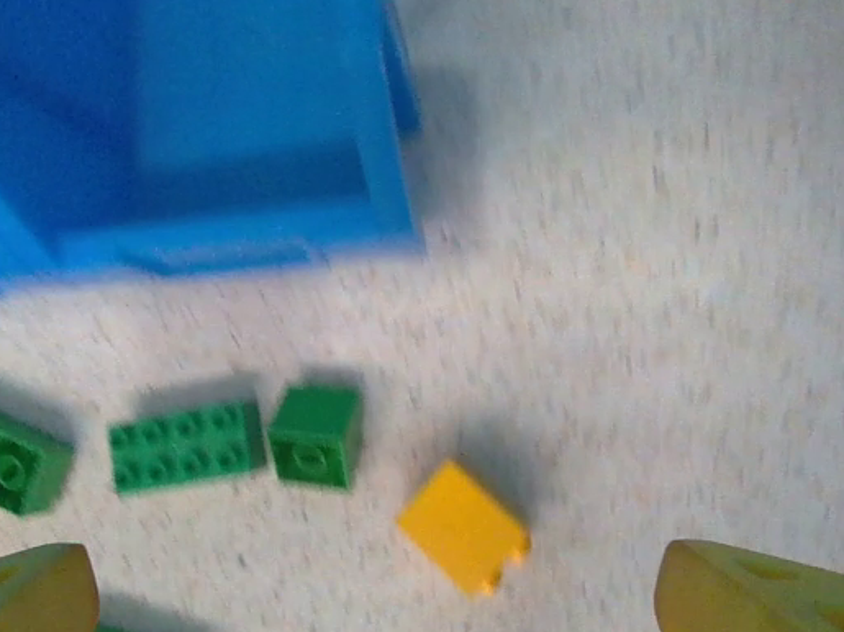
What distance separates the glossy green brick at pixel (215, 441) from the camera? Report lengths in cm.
Approx. 26.6 centimetres
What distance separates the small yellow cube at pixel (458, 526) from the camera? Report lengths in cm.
Approx. 23.0 centimetres
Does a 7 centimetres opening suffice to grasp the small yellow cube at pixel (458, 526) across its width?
Yes
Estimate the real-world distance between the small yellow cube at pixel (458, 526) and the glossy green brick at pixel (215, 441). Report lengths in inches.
Approx. 4.1 inches
